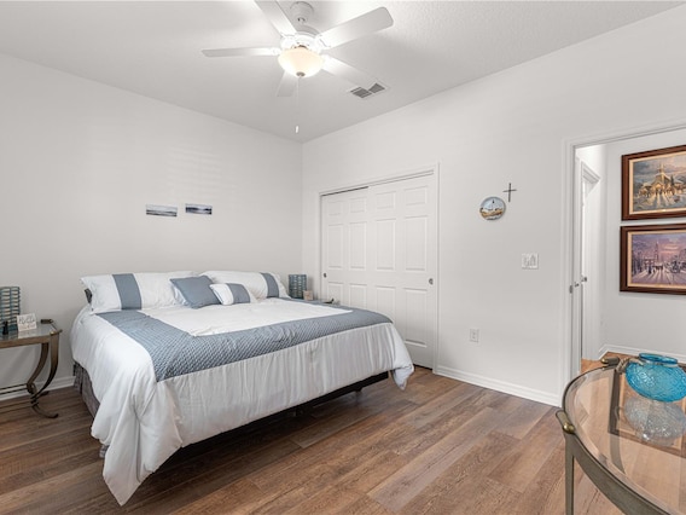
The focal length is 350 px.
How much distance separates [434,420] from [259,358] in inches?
54.5

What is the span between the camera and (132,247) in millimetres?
3356

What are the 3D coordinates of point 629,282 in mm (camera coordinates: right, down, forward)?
(3237, 282, 4159)

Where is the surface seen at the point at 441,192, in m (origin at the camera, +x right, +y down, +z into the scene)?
(0.94, -0.62, 3.46)

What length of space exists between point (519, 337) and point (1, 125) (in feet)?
14.8

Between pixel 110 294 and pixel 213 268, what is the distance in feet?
4.14

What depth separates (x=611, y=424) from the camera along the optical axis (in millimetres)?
1211

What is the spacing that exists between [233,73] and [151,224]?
167 cm

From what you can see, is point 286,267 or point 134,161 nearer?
point 134,161

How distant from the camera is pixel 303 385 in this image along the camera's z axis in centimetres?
216

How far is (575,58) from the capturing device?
2686mm

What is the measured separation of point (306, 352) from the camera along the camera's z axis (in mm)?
2197

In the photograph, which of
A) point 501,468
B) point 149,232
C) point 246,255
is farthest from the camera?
point 246,255

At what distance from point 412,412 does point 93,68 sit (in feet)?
12.5

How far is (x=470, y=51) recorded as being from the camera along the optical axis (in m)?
2.74

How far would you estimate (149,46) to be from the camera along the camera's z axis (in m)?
2.61

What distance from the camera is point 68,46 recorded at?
2589mm

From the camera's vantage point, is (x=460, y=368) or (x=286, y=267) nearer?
(x=460, y=368)

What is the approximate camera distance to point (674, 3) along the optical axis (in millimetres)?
2266

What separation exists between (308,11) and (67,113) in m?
2.34

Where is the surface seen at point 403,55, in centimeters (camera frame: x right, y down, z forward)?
(46, -156, 276)

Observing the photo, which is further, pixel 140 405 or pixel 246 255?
pixel 246 255

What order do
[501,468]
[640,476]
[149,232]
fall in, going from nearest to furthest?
[640,476]
[501,468]
[149,232]
